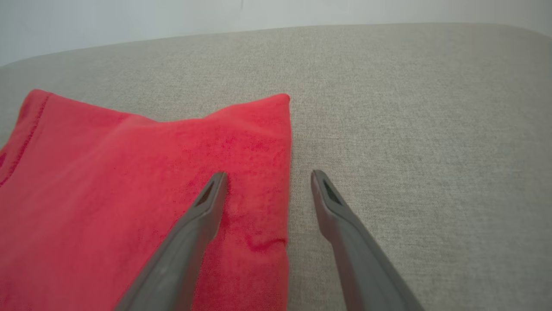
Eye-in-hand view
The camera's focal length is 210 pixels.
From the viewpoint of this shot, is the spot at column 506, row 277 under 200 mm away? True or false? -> True.
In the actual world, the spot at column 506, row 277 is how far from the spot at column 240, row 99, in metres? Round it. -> 0.21 m.
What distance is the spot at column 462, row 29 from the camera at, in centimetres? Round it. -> 26 cm.
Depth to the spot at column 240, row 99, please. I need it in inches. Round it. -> 7 in.
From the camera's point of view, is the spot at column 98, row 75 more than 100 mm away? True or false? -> True.
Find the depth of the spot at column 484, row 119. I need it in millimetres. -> 153 mm.
